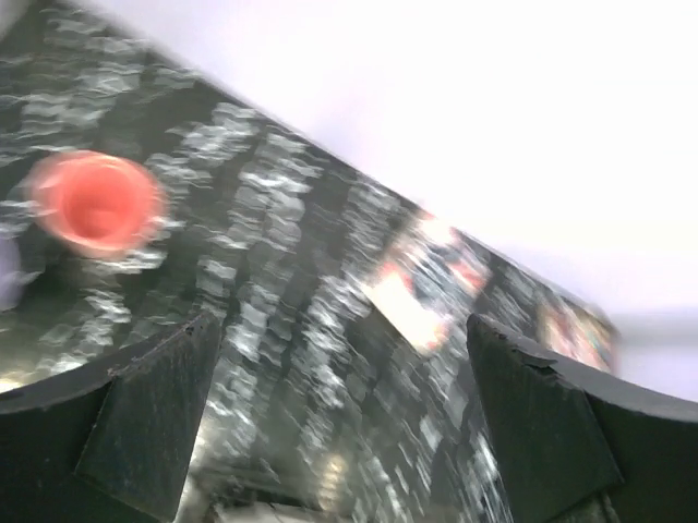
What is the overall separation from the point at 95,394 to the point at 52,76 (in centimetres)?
55.9

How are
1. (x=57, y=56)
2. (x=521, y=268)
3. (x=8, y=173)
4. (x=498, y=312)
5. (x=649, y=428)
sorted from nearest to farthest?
(x=649, y=428), (x=8, y=173), (x=57, y=56), (x=498, y=312), (x=521, y=268)

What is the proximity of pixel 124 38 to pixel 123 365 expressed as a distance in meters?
0.59

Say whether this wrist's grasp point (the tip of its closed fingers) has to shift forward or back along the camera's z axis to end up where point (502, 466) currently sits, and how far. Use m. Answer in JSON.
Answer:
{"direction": "back", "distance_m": 0.032}

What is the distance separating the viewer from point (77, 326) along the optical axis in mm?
453

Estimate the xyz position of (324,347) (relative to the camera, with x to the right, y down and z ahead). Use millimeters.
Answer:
(-36, 112, 585)

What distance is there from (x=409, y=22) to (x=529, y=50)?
0.12m

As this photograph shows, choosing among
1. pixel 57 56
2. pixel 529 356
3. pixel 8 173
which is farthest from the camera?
pixel 57 56

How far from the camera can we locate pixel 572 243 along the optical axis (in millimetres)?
690

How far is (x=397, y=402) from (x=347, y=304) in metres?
0.16

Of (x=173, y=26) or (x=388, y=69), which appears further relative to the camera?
(x=173, y=26)

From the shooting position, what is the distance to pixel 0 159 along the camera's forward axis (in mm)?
446

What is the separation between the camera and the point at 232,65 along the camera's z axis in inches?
21.53

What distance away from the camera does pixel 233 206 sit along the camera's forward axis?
1.834ft

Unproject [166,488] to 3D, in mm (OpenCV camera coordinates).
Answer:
(-46, 55, 104)

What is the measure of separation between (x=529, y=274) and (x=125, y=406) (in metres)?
0.83

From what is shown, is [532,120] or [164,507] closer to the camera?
[164,507]

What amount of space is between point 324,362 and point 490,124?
1.218 feet

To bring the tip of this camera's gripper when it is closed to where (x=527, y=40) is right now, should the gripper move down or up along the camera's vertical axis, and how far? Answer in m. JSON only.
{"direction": "up", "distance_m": 0.231}

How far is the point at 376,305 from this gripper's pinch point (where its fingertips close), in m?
0.49

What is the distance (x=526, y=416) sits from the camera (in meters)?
0.10

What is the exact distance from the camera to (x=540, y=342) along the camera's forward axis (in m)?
0.80

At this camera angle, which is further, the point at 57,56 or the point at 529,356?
the point at 57,56

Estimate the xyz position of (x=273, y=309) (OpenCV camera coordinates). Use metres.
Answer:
(-0.102, 0.058, 0.559)

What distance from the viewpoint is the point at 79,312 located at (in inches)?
17.93

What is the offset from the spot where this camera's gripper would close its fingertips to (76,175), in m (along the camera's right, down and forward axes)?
(-0.241, -0.099, 0.224)

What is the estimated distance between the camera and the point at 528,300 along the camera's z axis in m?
0.80
